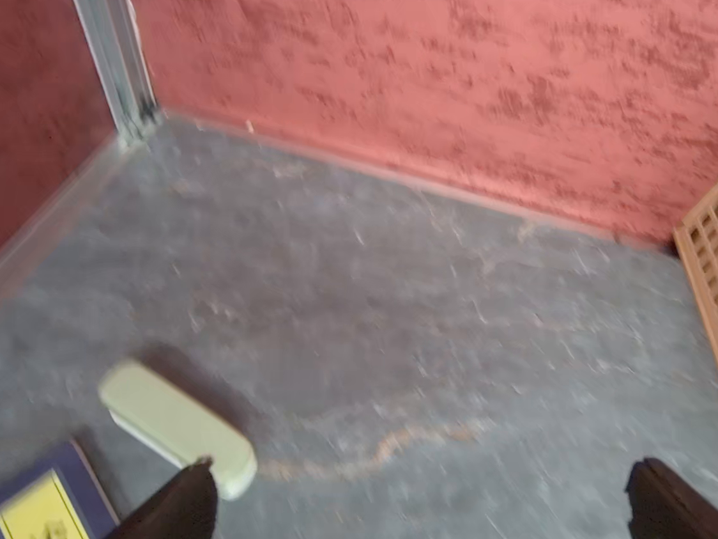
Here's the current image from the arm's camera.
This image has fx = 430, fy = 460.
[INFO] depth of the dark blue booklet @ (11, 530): 239 millimetres
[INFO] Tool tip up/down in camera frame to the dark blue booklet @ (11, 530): down
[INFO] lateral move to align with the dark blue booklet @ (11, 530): 228 millimetres to the left
